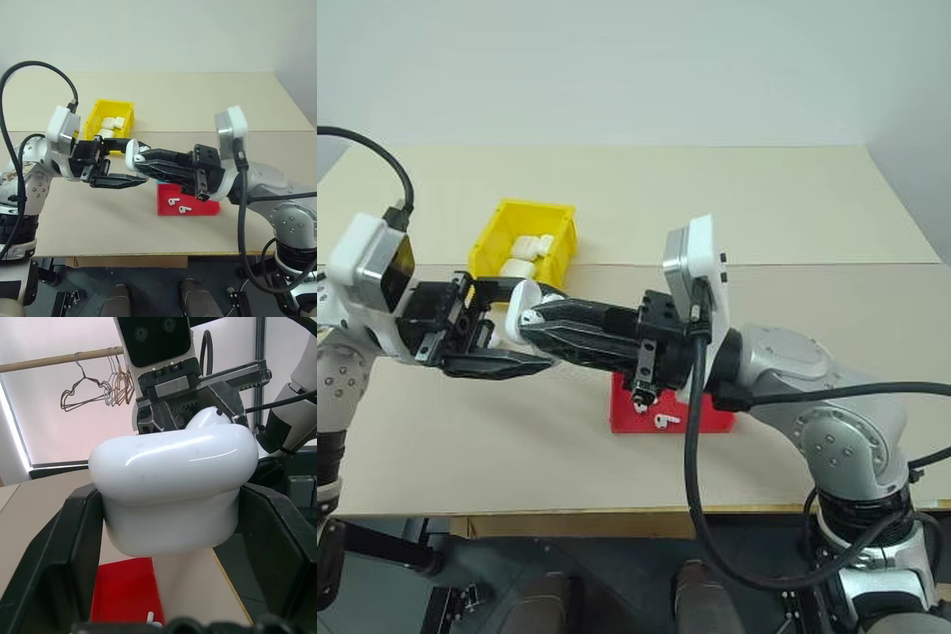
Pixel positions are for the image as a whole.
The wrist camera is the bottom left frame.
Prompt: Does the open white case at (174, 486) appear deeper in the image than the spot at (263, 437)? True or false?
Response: false

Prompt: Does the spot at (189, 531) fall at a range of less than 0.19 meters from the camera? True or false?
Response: true

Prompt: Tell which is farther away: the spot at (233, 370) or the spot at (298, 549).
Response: the spot at (233, 370)

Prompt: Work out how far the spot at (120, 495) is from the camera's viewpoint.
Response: 0.081 meters

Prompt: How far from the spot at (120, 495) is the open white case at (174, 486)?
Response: 0.016 meters

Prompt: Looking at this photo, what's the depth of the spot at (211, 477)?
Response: 0.080 meters

